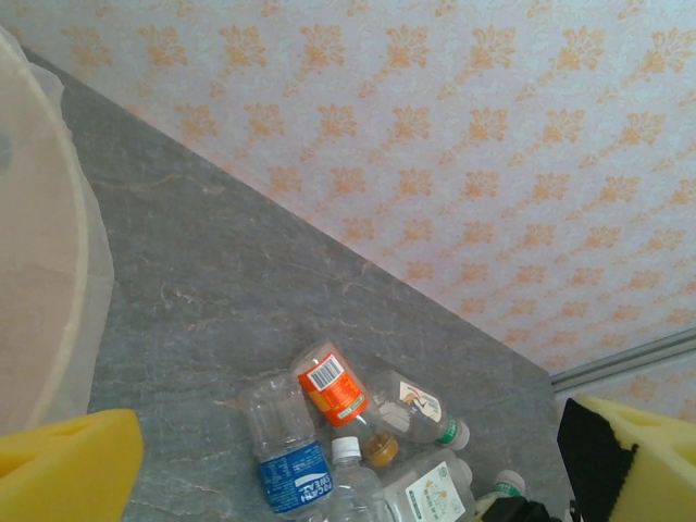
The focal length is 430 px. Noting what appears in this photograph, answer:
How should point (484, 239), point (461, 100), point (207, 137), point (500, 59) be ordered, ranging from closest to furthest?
point (500, 59) → point (461, 100) → point (207, 137) → point (484, 239)

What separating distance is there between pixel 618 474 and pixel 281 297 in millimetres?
502

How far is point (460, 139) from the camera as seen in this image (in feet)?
1.828

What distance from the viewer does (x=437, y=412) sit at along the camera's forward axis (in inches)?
21.88

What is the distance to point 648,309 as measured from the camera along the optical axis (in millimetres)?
775

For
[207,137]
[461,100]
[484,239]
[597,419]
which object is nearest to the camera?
[597,419]

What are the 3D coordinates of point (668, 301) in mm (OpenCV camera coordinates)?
(580, 71, 755)

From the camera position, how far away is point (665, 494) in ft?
0.208

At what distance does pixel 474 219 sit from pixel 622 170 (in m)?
0.202

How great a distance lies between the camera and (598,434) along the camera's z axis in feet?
0.258

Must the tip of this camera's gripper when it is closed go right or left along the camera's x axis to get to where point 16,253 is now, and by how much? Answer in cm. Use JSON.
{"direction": "left", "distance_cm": 10.1}

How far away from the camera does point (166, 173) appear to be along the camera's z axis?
1.763 feet

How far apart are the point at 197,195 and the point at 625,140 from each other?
55.1cm

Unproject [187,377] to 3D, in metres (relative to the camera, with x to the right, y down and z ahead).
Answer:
(-0.156, 0.116, 0.428)

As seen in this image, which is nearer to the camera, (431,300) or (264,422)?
(264,422)

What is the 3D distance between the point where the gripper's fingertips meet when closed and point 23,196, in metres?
0.123

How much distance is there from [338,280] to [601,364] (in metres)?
0.638

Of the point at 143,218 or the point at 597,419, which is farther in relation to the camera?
the point at 143,218

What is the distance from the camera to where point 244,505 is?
402mm

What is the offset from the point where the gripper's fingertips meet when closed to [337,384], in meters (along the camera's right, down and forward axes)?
(-0.007, 0.101, 0.380)

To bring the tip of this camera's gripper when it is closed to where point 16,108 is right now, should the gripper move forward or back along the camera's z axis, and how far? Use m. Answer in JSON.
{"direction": "forward", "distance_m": 0.041}

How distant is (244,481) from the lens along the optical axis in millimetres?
414

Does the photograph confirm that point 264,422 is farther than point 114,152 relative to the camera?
No

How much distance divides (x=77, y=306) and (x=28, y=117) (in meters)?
0.068

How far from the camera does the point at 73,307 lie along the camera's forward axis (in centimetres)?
10.9

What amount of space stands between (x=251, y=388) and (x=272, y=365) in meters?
0.066

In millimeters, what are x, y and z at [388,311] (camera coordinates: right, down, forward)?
(75, 80, 694)
